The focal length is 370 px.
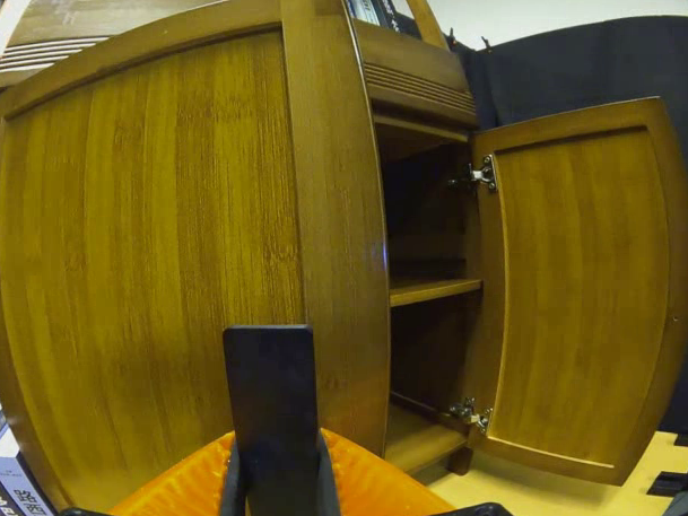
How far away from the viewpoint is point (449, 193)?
0.480 m

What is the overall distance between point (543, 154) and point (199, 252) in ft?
1.302

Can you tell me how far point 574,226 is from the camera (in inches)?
13.67

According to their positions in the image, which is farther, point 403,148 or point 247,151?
point 403,148

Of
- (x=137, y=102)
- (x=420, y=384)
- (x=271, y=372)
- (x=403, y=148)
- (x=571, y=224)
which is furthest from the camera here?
(x=420, y=384)

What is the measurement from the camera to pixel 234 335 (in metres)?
0.096

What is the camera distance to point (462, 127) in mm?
421

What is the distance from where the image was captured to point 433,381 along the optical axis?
550mm

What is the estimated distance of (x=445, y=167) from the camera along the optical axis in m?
0.478

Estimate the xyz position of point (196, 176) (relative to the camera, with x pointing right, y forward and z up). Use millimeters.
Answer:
(-58, 133, 38)

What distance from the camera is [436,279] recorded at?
1.584ft

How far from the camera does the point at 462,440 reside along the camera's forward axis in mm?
480

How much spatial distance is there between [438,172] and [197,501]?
0.500m

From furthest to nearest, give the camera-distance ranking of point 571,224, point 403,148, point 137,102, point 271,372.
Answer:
point 403,148, point 571,224, point 137,102, point 271,372

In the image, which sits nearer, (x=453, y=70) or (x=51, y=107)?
(x=51, y=107)

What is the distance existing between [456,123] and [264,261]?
1.250ft

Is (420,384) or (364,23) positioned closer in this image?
(364,23)

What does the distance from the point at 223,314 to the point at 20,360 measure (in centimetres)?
15.2

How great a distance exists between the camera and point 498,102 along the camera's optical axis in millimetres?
891

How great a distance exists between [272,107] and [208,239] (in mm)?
68

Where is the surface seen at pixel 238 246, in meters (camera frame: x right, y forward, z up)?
(-0.040, 0.135, 0.005)

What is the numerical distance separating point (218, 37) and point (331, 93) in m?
0.063

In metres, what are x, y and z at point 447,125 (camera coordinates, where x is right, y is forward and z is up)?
(0.135, 0.411, 0.184)
